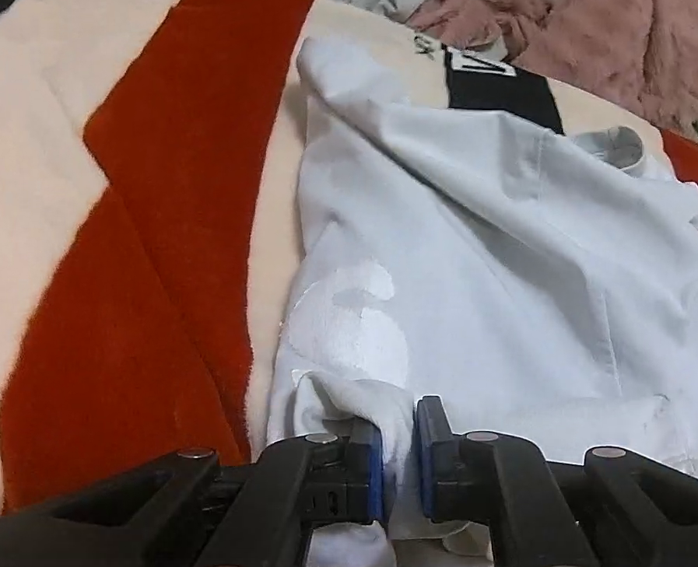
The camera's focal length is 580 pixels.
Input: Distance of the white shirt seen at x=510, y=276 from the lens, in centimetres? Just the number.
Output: 20.8
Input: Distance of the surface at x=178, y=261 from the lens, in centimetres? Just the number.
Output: 19.0
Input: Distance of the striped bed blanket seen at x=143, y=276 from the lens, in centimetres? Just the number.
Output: 17.5
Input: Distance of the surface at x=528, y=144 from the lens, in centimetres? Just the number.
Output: 23.0
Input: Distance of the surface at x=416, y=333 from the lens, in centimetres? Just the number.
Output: 17.5
